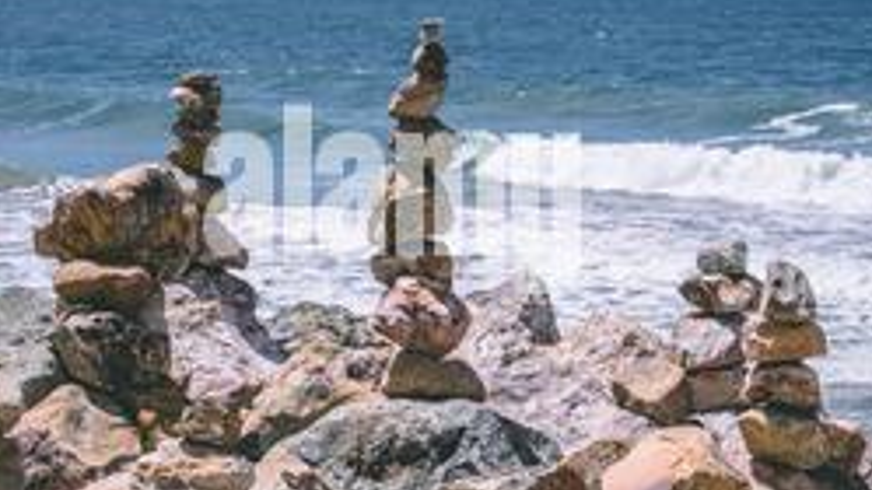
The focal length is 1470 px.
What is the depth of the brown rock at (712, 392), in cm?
859.0
